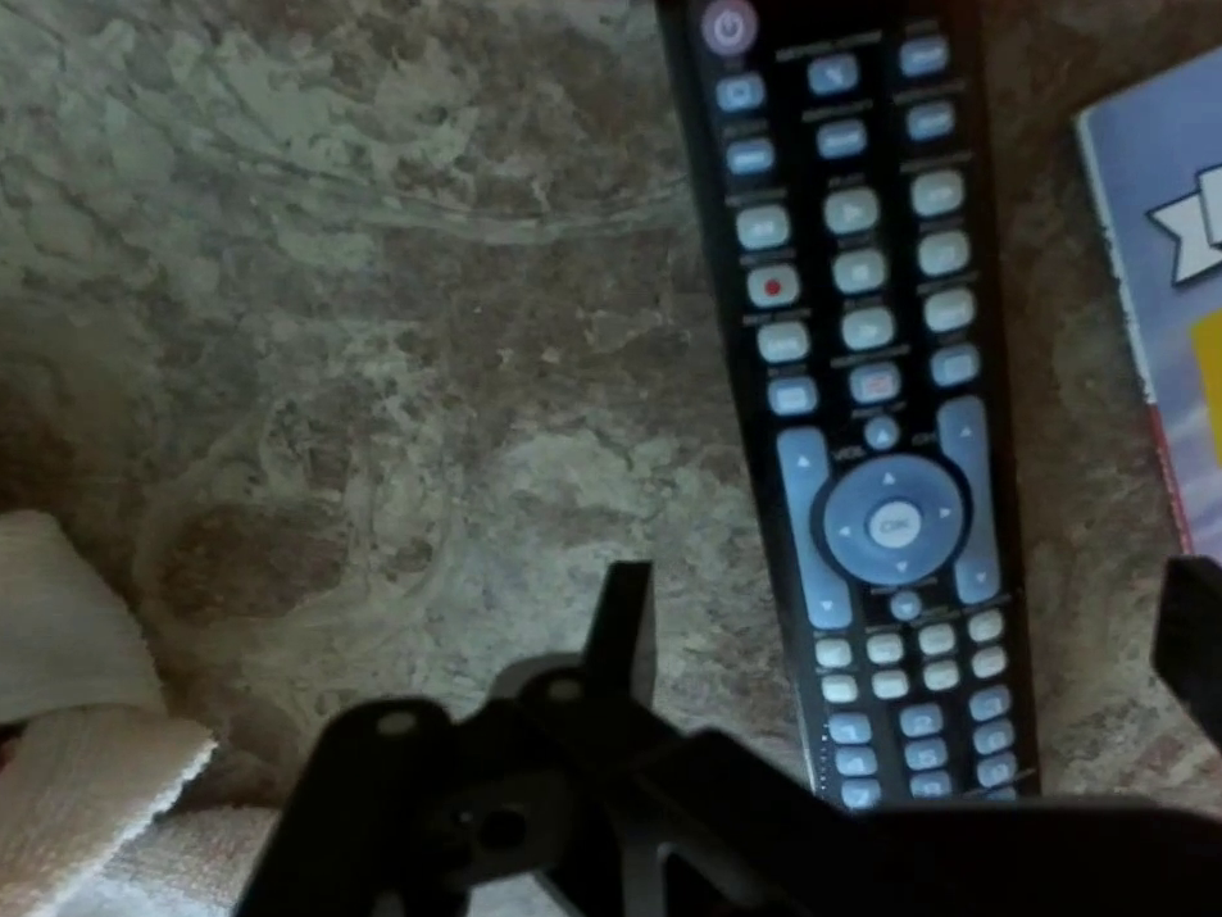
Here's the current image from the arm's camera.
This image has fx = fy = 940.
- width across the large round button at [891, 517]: 2.5 centimetres.
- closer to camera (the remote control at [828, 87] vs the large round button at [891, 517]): The remote control.
